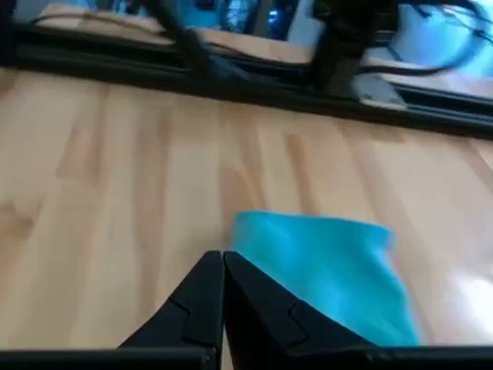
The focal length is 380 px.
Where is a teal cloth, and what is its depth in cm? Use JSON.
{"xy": [323, 255], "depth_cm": 24.8}
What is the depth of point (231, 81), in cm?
41.0
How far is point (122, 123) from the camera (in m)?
0.366
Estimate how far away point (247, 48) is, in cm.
52.4
